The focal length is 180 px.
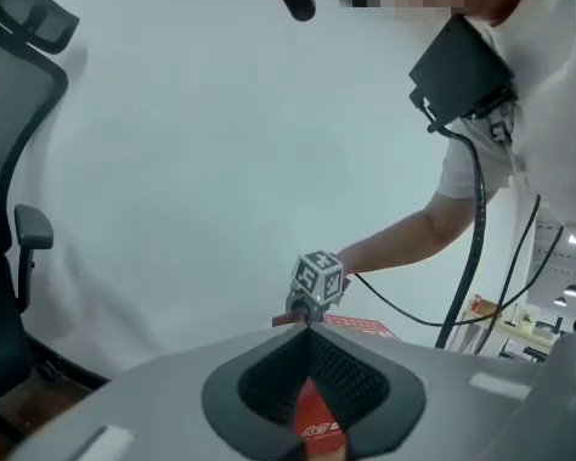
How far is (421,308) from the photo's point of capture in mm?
677

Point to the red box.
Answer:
(318,411)

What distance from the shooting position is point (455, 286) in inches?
29.71

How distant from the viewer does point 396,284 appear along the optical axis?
0.616 metres

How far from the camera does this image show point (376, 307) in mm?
592
